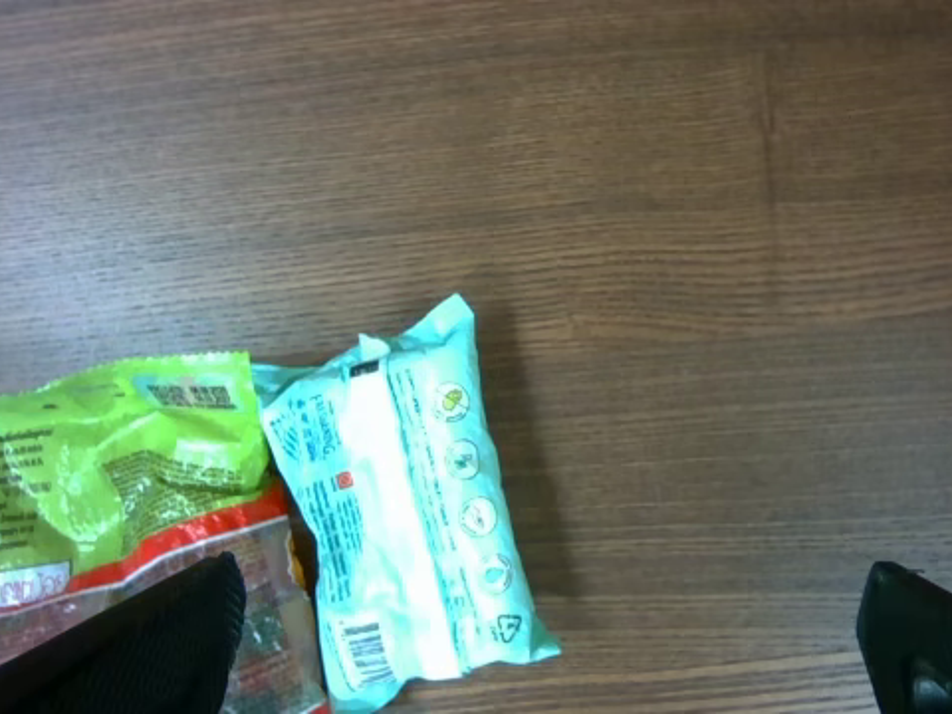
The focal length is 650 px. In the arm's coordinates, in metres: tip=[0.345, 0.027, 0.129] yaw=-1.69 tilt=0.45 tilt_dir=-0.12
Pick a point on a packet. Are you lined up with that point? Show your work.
Packet: pixel (96, 482)
Spot straight below the gripper: (552, 460)
Gap right in the image ≈ -0.161 m
Gap up in the image ≈ -0.007 m
Image right, in the arm's axes = (cos(yaw), sin(yaw)) = (cos(-1.69), sin(-1.69)) = (-0.119, -0.993)
Image up, in the arm's axes = (-sin(yaw), cos(yaw)) = (0.993, -0.119)
Move = gap right × image right + gap up × image up = -0.161 × (-0.119, -0.993) + (-0.007) × (0.993, -0.119) = (0.012, 0.161) m
New position = tip + move = (0.345, 0.027) + (0.012, 0.161) = (0.357, 0.188) m
Distance to move = √(0.012² + 0.161²) = 0.161 m
Lined up (within 0.02 m)? 0.161 ≥ 0.02, so no
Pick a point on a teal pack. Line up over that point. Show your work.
Teal pack: pixel (373, 419)
Spot straight below the gripper: (552, 460)
Gap right in the image ≈ -0.057 m
Gap up in the image ≈ 0.017 m
Image right, in the arm's axes = (cos(yaw), sin(yaw)) = (cos(-1.69), sin(-1.69)) = (-0.119, -0.993)
Image up, in the arm's axes = (-sin(yaw), cos(yaw)) = (0.993, -0.119)
Move = gap right × image right + gap up × image up = -0.057 × (-0.119, -0.993) + 0.017 × (0.993, -0.119) = (0.024, 0.055) m
New position = tip + move = (0.345, 0.027) + (0.024, 0.055) = (0.369, 0.082) m
Distance to move = √(0.024² + 0.055²) = 0.060 m
Lined up already (within 0.02 m)? 0.060 ≥ 0.02, so no
